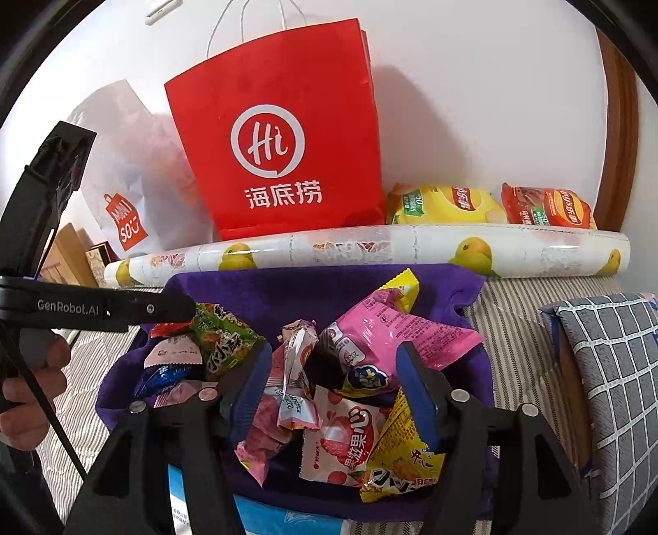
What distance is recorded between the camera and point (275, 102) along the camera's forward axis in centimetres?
19.7

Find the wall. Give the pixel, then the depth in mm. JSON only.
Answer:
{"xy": [472, 102], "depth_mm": 251}

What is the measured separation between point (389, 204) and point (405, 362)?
0.25m

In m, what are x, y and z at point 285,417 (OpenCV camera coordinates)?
(-0.029, 0.082, 0.133)

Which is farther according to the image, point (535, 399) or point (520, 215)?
point (520, 215)

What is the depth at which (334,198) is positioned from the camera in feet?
0.87

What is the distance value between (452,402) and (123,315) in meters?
0.14

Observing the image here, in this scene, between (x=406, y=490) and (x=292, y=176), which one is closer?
(x=406, y=490)

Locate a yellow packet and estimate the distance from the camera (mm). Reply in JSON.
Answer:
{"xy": [395, 473], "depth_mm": 103}

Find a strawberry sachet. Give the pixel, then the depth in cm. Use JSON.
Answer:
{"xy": [341, 440], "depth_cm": 13.8}

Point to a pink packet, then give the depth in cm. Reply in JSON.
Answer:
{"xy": [395, 329], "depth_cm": 15.2}

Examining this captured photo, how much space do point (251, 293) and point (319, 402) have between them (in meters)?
0.15

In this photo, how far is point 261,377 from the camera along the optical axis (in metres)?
0.10

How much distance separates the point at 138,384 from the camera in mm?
189

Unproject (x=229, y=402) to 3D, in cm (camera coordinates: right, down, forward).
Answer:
(-3.5, 4.0, 7.2)

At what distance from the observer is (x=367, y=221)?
0.28 m

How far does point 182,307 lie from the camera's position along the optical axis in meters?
0.14

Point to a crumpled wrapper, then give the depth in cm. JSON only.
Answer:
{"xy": [298, 371], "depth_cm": 14.4}

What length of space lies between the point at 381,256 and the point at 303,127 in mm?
148

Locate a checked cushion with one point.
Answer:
(608, 371)

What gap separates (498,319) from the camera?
0.21 metres

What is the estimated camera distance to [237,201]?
0.29 meters

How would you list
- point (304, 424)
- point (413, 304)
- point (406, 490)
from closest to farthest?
point (406, 490)
point (304, 424)
point (413, 304)
